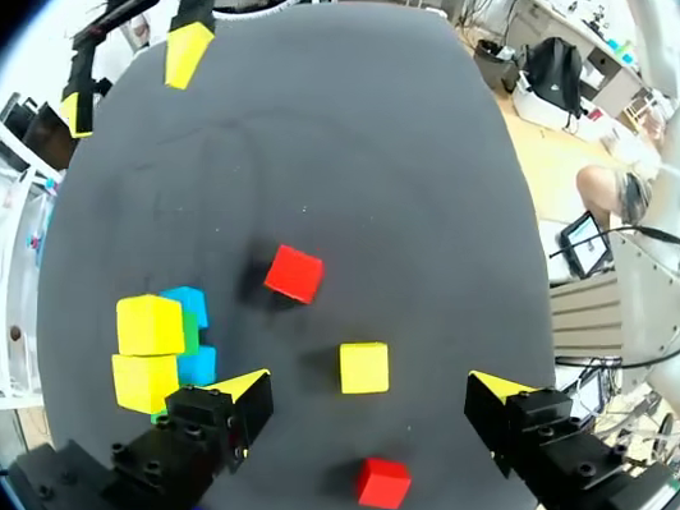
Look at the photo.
Please identify which of the spot at [318, 226] and the spot at [355, 54] is nearest the camera.
[A] the spot at [318, 226]
[B] the spot at [355, 54]
[A] the spot at [318, 226]
Taking depth into account, what's the distance between the spot at [266, 386] and the spot at [375, 115]?
[A] 26.1 cm
[B] 13.5 cm
[A] 26.1 cm
What is the Euclidean distance between the spot at [164, 109] and the spot at [355, 54]?
[A] 15.1 cm
[B] 27.2 cm
[B] 27.2 cm
What's the camera's distance to the spot at [164, 109]?
[A] 59.8 cm
[B] 27.6 cm
[B] 27.6 cm
I want to know how far the spot at [469, 77] is from the spot at [261, 350].
[A] 11.9 cm
[B] 41.0 cm
[C] 6.4 cm
[D] 22.1 cm
[B] 41.0 cm
farther from camera: the spot at [266, 386] or the spot at [375, 115]?
[A] the spot at [266, 386]
[B] the spot at [375, 115]
[B] the spot at [375, 115]
